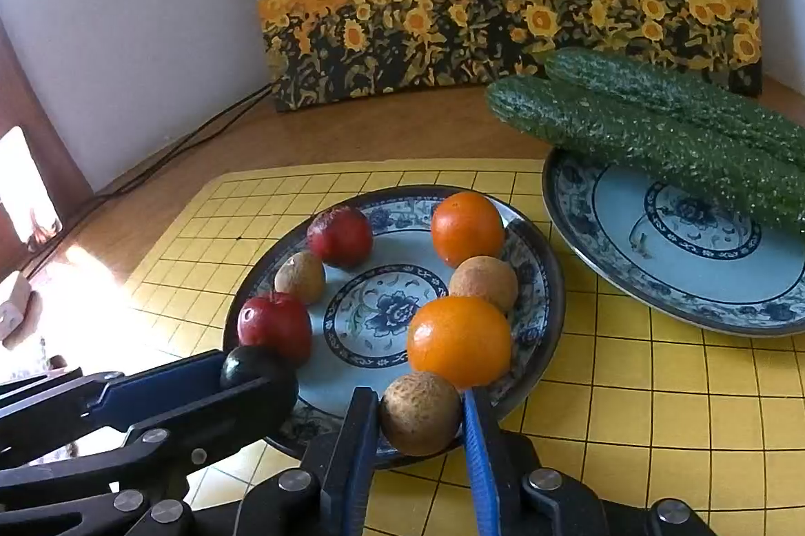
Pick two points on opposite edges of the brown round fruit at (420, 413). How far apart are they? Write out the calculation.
Physical size ≈ 2.4 cm
Opposite edges: (420, 372), (420, 457)
Size in the image = 457 - 372 = 85 px
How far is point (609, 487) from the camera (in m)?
0.12
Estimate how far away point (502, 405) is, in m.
0.13
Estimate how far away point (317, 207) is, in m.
0.26
